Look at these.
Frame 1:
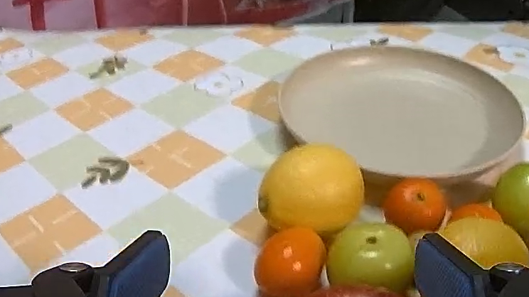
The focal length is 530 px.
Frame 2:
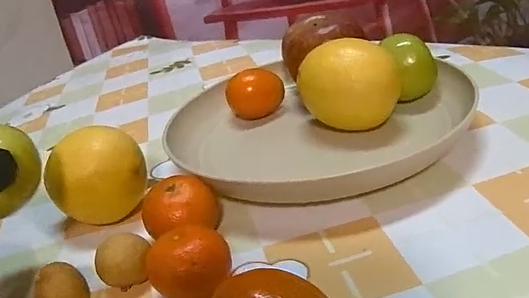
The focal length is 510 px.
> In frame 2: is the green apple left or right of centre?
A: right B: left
A
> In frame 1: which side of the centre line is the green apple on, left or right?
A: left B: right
B
